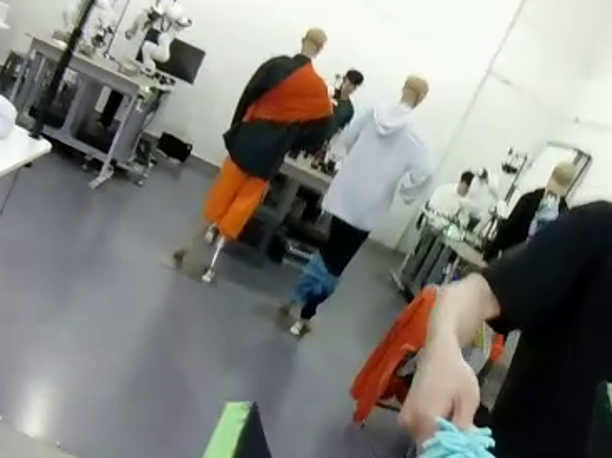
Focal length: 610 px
* **camera range to pixel column 144, row 433 (m):** 2.06
* **proximity winner pixel column 415, row 193 vs pixel column 387, row 61:** pixel column 415, row 193
* **pixel column 370, row 335 z-depth (m):** 4.01
* **measured depth of pixel column 137, row 433 (m):** 2.03
* **Distance (pixel column 415, row 193, pixel column 144, row 433) (m):** 1.94
* **distance camera to pixel column 467, row 209 (m):** 5.27
